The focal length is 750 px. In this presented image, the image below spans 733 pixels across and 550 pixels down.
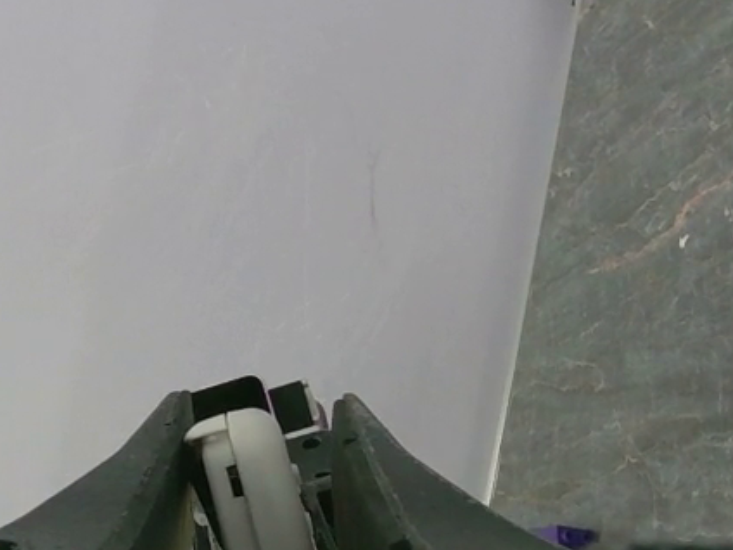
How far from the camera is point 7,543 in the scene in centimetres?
7.1

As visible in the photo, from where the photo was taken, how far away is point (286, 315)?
2.394 feet

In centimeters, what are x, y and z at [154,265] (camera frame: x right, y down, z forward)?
(-20.0, -0.9, 68.7)

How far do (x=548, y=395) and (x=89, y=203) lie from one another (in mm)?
448

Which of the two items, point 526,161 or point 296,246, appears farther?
point 526,161

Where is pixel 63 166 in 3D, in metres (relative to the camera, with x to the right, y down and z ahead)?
(-0.278, -0.100, 0.663)

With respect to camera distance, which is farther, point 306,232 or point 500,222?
point 500,222

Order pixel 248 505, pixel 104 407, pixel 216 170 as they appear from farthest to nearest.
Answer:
pixel 216 170, pixel 104 407, pixel 248 505

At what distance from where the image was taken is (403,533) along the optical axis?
7.9 cm

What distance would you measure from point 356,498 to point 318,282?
0.641 metres

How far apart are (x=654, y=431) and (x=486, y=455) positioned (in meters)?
0.222

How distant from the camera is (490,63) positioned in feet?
2.728

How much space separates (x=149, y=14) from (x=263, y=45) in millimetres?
113

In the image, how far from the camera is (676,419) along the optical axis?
1.754 ft

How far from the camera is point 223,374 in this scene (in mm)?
702

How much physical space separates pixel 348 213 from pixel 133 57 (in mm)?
254

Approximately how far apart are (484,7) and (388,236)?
0.271m

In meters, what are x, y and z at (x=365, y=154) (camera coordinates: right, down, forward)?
(-0.003, -0.121, 0.773)

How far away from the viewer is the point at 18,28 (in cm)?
65.9

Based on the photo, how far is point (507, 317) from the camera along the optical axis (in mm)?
766

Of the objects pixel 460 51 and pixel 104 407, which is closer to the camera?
pixel 104 407

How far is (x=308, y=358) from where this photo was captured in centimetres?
73.4

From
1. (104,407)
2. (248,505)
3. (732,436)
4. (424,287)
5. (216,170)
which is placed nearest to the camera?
(248,505)
